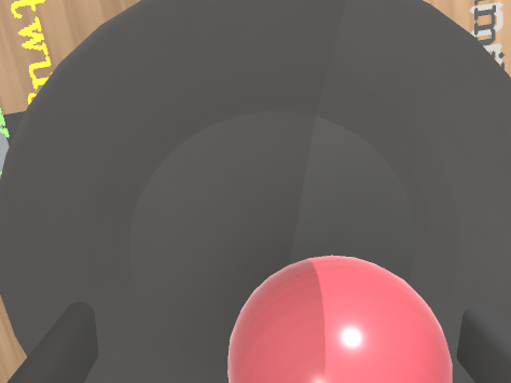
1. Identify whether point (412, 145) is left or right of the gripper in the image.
Right.
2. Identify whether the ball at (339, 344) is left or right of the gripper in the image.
Right.
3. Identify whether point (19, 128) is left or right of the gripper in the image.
Left.
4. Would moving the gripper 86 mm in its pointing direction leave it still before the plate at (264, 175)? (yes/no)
No.
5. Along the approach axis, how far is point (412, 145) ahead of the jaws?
4.1 cm.
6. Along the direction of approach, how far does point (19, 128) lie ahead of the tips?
2.6 cm.
